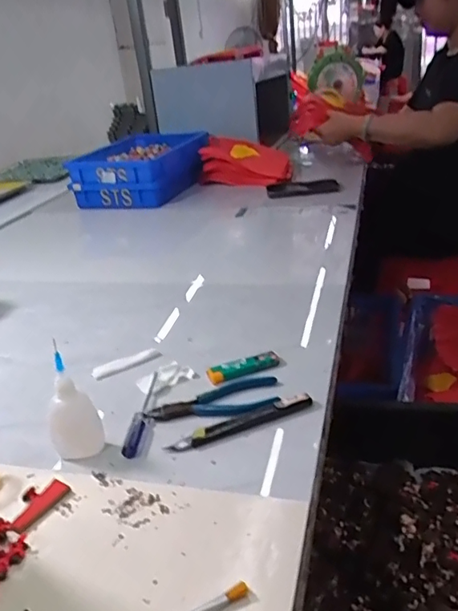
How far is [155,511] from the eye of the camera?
40.7 centimetres

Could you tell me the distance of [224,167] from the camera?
1.301 metres

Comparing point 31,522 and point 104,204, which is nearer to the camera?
point 31,522

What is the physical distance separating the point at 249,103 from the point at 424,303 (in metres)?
0.690

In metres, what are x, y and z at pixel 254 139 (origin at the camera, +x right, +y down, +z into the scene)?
(0.070, -0.452, 1.417)

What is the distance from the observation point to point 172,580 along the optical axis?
352 mm

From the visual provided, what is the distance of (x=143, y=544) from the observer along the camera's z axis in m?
0.380

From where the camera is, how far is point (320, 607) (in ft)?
1.993

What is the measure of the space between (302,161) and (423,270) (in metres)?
0.713

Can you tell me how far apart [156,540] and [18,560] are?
9.8cm

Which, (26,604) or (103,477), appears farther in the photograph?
(103,477)

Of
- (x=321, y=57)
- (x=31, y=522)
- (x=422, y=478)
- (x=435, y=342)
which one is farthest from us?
(x=321, y=57)

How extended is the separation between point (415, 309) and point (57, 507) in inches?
44.57

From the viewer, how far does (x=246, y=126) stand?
140.8 cm

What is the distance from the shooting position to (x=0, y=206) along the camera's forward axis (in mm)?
1417

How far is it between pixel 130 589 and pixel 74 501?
0.330ft

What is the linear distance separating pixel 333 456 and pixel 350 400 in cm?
11.3

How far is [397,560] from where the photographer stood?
2.065ft

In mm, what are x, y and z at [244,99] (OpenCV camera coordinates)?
(40, -535, 1350)

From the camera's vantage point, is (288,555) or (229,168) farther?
(229,168)

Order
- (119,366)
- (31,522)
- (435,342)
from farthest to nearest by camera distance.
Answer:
(435,342) > (119,366) > (31,522)

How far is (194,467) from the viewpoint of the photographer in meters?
0.447

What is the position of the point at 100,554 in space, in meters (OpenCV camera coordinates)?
(-0.092, 0.179, 0.377)
